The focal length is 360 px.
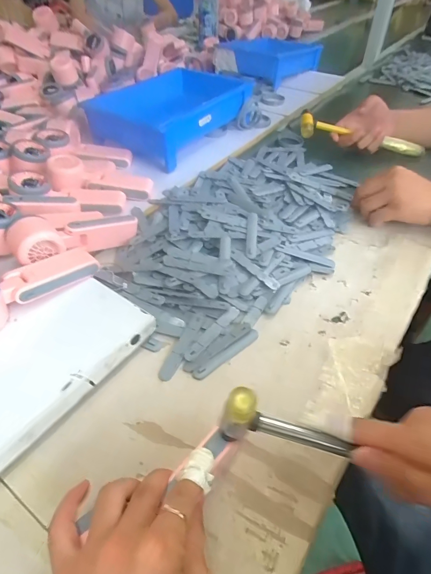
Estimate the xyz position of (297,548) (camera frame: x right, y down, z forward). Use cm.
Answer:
(6.7, 21.3, 29.0)

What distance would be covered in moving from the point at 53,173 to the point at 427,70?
44.66 inches

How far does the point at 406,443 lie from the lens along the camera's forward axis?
25.5 centimetres

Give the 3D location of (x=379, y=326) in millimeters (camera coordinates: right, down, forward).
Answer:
(205, 50, 444)

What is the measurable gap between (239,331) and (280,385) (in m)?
0.080

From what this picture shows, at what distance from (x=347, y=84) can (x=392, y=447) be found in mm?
1072

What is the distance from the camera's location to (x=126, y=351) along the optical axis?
1.264 ft

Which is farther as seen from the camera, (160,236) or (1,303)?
(160,236)

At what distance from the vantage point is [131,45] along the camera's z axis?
3.318 ft

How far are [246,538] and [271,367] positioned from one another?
16.7cm

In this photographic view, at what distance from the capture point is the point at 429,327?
1.132 m

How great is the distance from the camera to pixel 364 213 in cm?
57.9

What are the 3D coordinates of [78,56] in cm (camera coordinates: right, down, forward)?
(-38.6, -65.1, 100.5)

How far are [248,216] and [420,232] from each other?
0.277 m

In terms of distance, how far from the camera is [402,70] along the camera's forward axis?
109.3 cm

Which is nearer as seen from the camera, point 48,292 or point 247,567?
point 247,567

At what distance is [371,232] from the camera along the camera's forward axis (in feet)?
1.849

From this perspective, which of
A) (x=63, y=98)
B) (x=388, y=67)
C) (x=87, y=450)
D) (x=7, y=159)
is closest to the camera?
(x=87, y=450)

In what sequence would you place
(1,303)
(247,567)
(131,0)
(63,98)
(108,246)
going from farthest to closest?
(131,0) → (63,98) → (108,246) → (1,303) → (247,567)

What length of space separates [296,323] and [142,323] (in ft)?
0.620

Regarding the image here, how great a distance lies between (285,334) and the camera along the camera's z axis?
43.6 cm

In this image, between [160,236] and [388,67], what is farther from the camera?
[388,67]

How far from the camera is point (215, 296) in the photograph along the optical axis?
0.456m
